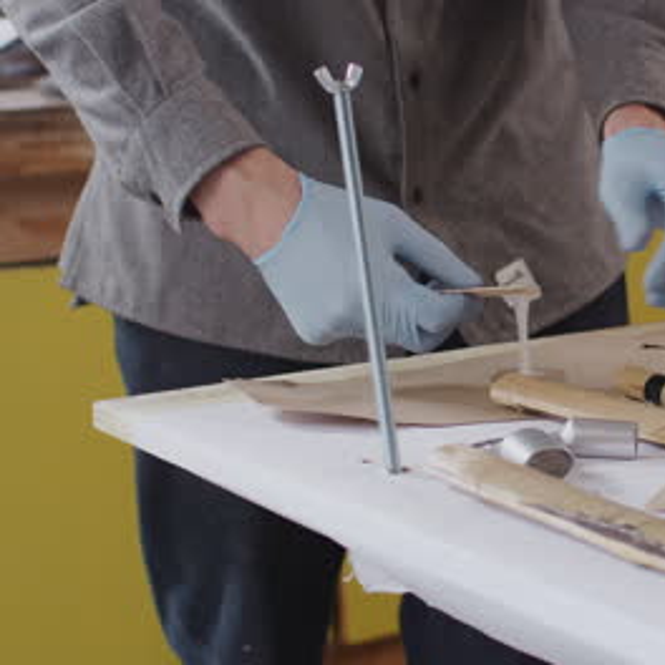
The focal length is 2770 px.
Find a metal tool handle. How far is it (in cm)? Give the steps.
Location: (361, 253)
Edge pixels: (346, 71), (391, 469)
Apparent size = √((391 − 346)² + (469 − 71)²) = 401 px
Real size ≈ 25.8 cm
Distance = focal length × real size ÷ apparent size = 2770 × 25.8 ÷ 401 = 178.2 cm
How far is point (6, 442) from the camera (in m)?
3.033
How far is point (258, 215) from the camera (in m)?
1.998
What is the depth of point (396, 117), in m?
2.219
